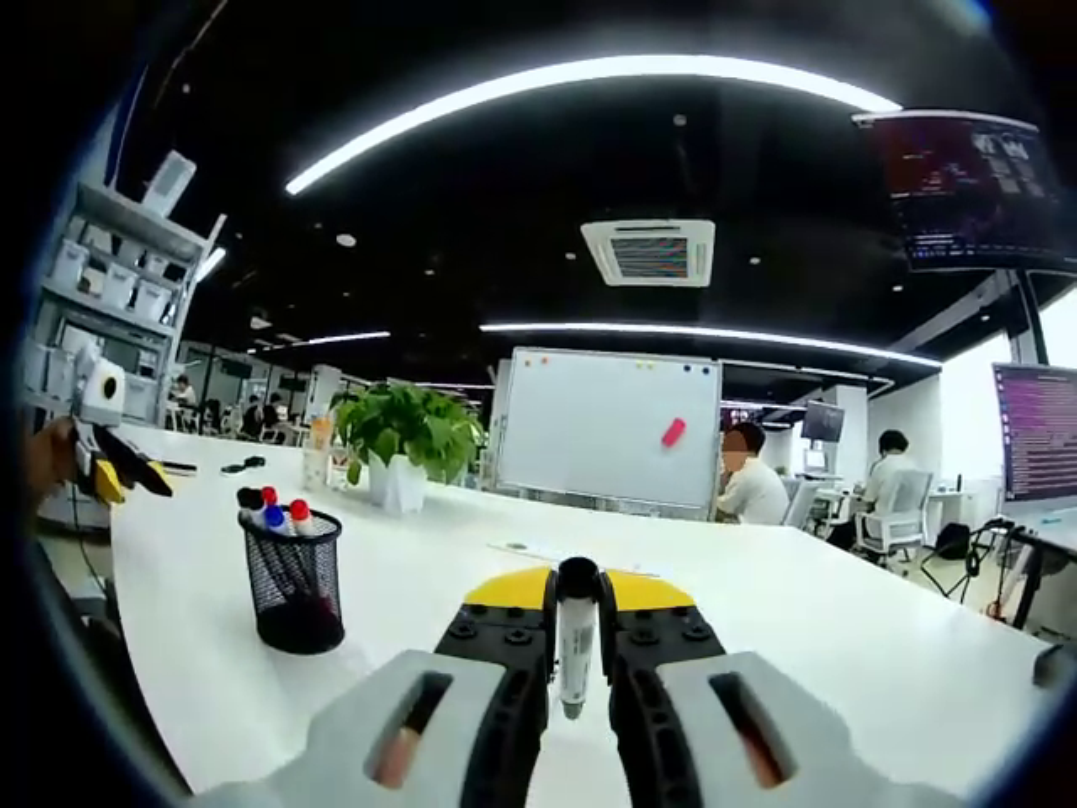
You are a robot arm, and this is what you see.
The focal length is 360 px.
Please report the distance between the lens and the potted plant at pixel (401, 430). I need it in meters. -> About 0.682 meters.
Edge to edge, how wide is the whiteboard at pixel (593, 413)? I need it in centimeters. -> About 58.8 centimeters.
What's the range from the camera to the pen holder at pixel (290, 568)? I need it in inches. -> About 6.5 inches.
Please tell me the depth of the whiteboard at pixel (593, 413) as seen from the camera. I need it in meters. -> About 1.451 meters.
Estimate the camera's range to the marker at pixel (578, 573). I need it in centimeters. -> About 11.0 centimeters.
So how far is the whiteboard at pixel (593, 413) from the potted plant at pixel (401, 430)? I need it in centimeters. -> About 89.4 centimeters.
